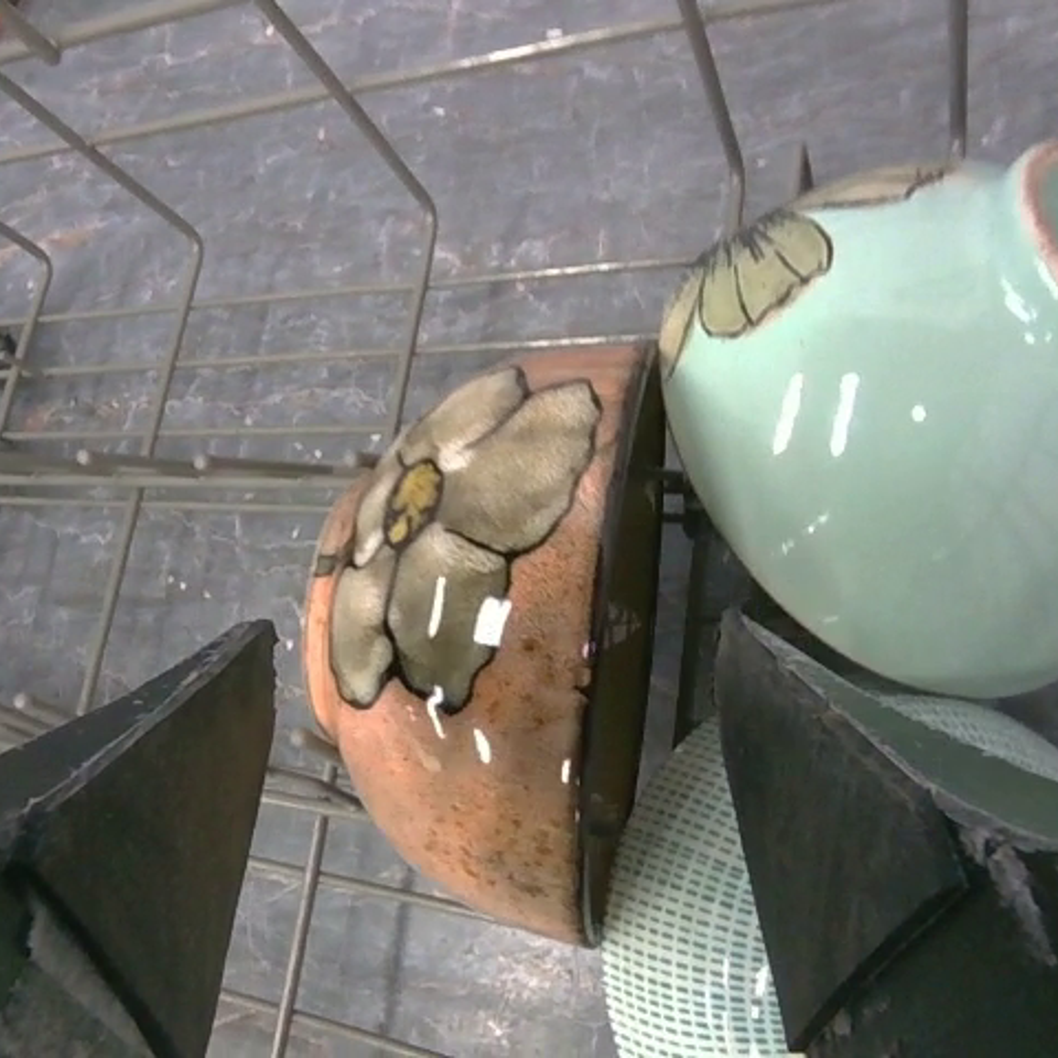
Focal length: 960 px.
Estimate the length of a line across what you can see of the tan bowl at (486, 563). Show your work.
Physical size ~ 10.1 cm
Edge pixels: (457, 897), (500, 370)
Size in pixels = sqrt((500 - 457)**2 + (897 - 370)**2) = 529 px
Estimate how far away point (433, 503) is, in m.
0.170
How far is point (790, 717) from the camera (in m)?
0.110
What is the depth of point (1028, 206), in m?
0.156
